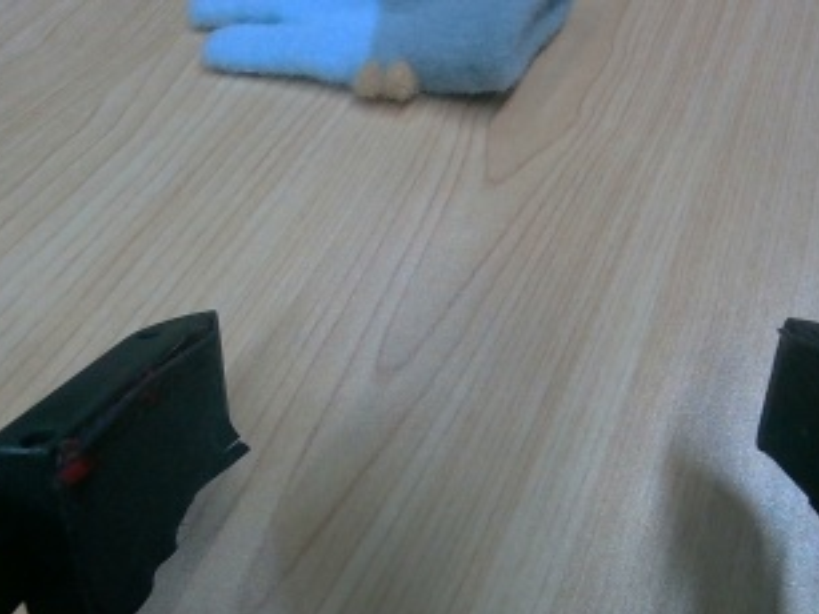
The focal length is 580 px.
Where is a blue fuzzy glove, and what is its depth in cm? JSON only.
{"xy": [398, 46], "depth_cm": 16.3}
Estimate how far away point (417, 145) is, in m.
0.159
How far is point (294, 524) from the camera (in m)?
0.106
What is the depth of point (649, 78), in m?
0.165
